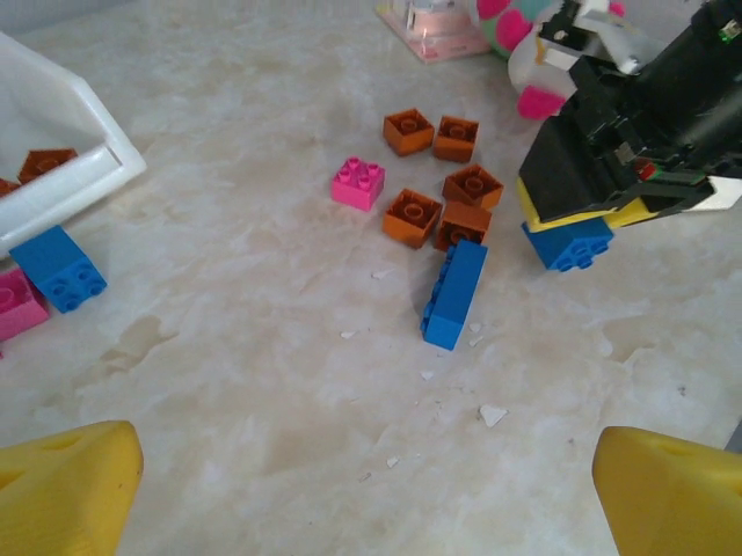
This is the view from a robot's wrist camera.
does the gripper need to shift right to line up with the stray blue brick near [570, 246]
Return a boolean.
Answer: True
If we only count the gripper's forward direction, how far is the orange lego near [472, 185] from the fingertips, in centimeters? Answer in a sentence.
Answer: The forward offset of the orange lego near [472, 185] from the gripper's fingertips along the gripper's axis is 27.4 cm.
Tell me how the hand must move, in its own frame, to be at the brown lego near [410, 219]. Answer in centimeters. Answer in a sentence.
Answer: Using the gripper's own axes, the move from the fingertips to the brown lego near [410, 219] is 3.1 cm to the right, 2.9 cm down and 23.7 cm forward.
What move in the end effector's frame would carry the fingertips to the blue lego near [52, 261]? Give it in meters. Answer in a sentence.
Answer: In the tool frame, the offset from the fingertips to the blue lego near [52, 261] is 0.189 m to the left, 0.036 m down and 0.179 m forward.
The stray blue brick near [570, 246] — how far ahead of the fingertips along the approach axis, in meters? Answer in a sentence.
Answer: In the gripper's forward direction, the gap from the tips to the stray blue brick near [570, 246] measures 0.187 m.
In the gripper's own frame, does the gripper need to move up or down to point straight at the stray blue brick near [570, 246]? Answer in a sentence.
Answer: For pointing at the stray blue brick near [570, 246], the required vertical shift in the tool frame is down.
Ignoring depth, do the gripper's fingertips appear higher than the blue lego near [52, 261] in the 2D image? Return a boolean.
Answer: False.
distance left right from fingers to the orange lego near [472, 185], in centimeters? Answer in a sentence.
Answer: Seen from the wrist camera, the orange lego near [472, 185] is offset from the fingertips by 8.0 cm to the right.
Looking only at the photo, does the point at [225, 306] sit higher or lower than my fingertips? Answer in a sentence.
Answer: In the photo, the point at [225, 306] appears higher than the fingertips.
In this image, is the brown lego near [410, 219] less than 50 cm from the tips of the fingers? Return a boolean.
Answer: True
